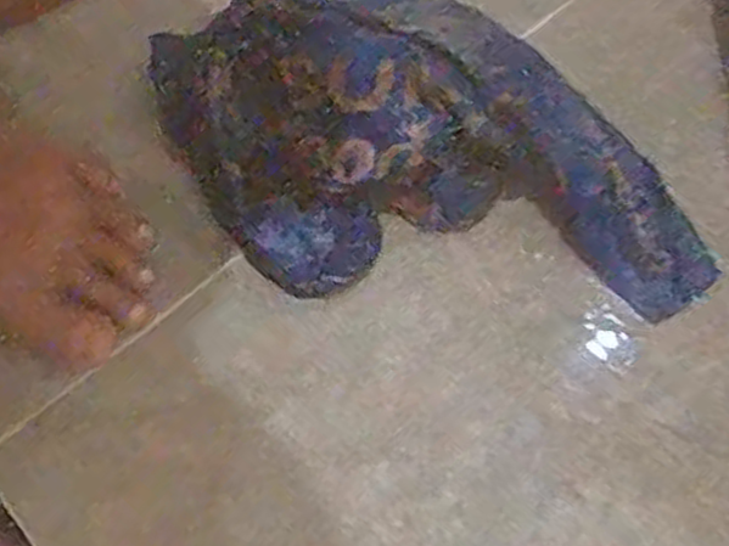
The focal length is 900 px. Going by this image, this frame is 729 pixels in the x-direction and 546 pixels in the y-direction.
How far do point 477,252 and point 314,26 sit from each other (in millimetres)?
162

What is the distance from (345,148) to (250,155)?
5.5cm

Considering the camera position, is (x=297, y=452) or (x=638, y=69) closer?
(x=297, y=452)

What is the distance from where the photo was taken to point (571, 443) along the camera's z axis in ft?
1.671

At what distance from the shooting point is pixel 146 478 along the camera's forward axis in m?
0.474

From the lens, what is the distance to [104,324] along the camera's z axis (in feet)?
1.585

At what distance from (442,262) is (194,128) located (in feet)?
0.539

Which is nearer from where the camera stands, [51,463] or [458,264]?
[51,463]

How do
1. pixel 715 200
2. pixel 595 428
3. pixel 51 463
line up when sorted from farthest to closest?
pixel 715 200
pixel 595 428
pixel 51 463

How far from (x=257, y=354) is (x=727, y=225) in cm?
29.2

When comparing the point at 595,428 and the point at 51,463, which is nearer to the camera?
the point at 51,463

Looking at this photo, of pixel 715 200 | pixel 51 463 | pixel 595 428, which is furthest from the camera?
pixel 715 200

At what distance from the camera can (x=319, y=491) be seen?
1.576 feet

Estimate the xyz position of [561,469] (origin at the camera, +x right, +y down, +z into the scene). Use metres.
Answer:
(0.102, 0.103, 0.503)

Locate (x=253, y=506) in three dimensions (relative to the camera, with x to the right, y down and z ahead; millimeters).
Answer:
(-59, 121, 476)

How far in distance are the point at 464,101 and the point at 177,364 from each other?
0.691 ft

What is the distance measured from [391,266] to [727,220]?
206 mm

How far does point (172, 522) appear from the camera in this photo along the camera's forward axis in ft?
1.544

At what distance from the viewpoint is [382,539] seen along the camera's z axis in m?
0.475

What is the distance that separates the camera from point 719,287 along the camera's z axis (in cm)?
55.3

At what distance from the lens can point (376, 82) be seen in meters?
0.481

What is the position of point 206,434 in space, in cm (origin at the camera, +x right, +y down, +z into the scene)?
(-8.6, 8.7, 48.4)

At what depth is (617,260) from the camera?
1.781 feet
